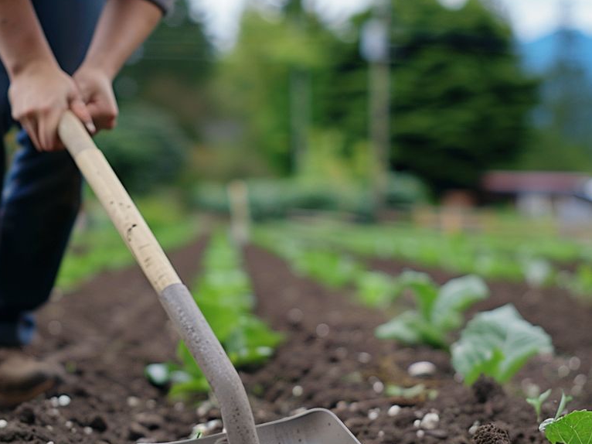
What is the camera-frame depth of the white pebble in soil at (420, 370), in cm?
314.3
